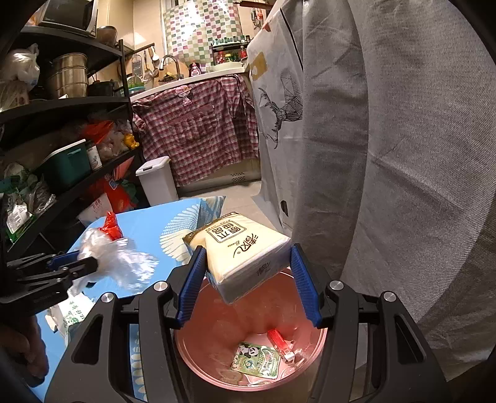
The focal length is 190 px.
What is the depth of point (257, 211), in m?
1.063
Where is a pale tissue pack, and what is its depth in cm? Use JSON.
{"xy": [245, 252], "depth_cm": 11.0}
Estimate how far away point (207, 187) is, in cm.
140.3
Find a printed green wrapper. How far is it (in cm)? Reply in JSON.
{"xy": [255, 360], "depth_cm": 37.3}
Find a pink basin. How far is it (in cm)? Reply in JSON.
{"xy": [207, 342], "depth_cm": 32.3}
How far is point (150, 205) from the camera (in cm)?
114.4
